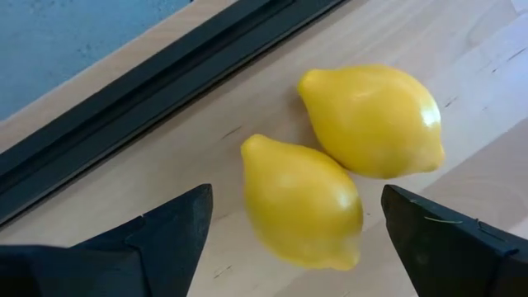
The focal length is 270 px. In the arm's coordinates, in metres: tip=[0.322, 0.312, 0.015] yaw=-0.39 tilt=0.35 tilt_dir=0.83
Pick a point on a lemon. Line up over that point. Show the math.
Lemon: pixel (303, 202)
Going straight down, the gripper lands at: (291, 197)
Error right in the picture ≈ 0.001 m
Error up in the picture ≈ 0.002 m
Picture right, in the arm's axes = (cos(yaw), sin(yaw)) = (cos(-0.39), sin(-0.39)) = (0.925, -0.380)
Picture up, in the arm's axes = (-sin(yaw), cos(yaw)) = (0.380, 0.925)
Move = error right × picture right + error up × picture up = 0.001 × (0.925, -0.380) + 0.002 × (0.380, 0.925) = (0.002, 0.001) m
New position = tip + move = (0.322, 0.312) + (0.002, 0.001) = (0.324, 0.313) m
Length of the move = √(0.002² + 0.001²) = 0.002 m
Lined up to begin with (within 0.02 m)? 0.002 < 0.02, so yes
